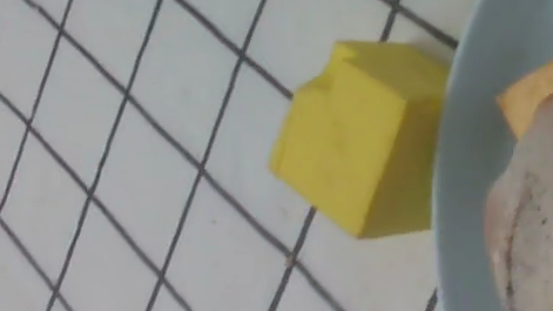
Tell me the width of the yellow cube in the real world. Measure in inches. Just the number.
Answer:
1.5
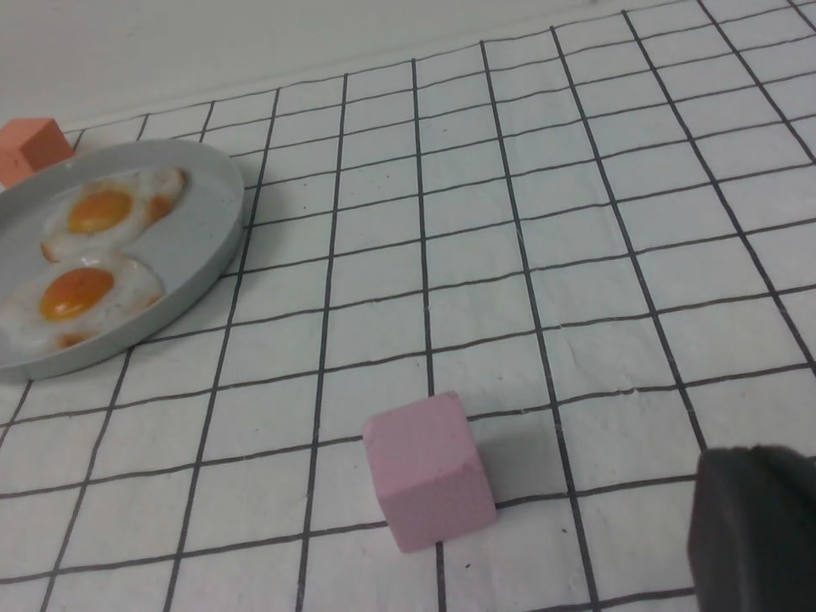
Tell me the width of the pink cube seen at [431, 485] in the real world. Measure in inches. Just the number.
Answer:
1.3
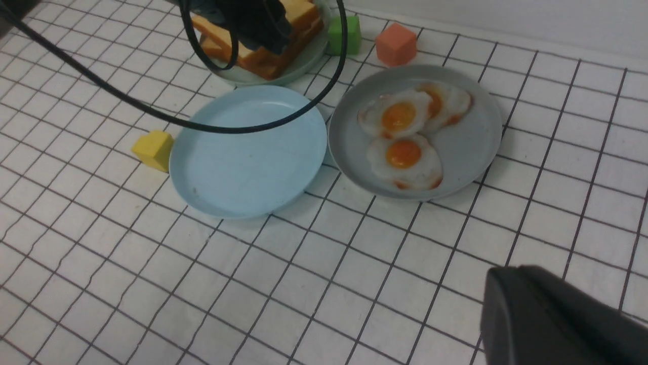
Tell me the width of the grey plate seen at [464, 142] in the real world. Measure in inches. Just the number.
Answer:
7.3
